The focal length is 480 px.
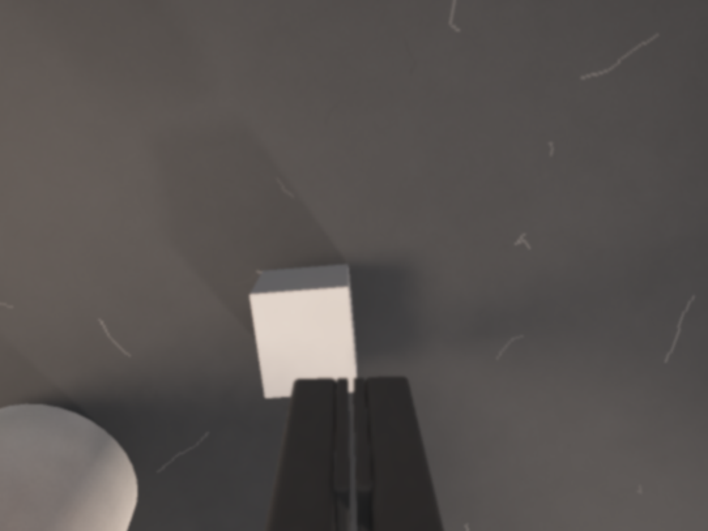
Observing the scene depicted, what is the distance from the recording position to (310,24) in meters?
0.112

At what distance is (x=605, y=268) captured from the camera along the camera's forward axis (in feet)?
0.429

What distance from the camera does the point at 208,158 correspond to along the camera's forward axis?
121 millimetres

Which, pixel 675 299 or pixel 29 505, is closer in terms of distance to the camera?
pixel 29 505

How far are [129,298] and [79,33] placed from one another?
0.219ft

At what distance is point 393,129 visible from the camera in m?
0.119

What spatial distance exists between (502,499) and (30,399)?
0.482 ft

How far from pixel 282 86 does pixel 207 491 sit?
12.3cm

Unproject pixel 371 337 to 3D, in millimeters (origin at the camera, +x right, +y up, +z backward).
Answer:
(5, -20, -136)

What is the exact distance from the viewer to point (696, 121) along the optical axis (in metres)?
0.120

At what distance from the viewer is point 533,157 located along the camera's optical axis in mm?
122

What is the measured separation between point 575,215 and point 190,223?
101 mm

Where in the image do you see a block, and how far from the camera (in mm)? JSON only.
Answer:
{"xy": [303, 326], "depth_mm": 115}

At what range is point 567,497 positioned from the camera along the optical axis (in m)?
0.153

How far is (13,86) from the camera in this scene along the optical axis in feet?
0.378

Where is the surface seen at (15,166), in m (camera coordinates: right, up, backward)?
(-0.086, 0.025, -0.121)
